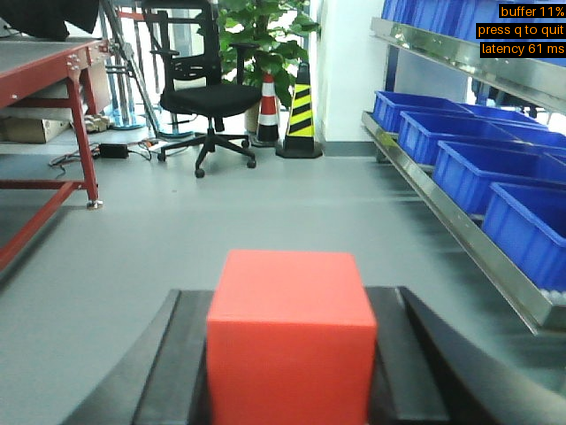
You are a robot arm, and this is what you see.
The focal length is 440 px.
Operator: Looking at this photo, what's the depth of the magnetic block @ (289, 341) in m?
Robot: approximately 0.08 metres
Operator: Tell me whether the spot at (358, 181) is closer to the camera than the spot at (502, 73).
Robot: no
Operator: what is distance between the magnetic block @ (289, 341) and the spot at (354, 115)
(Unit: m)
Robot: approximately 2.95 metres
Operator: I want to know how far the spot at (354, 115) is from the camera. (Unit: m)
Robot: approximately 2.94 metres
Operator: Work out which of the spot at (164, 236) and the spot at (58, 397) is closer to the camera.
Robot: the spot at (58, 397)
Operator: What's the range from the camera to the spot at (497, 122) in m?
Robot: approximately 2.26 metres
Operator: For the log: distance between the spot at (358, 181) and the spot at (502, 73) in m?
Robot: approximately 1.38 metres
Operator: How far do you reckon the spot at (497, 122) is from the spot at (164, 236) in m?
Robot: approximately 1.77 metres
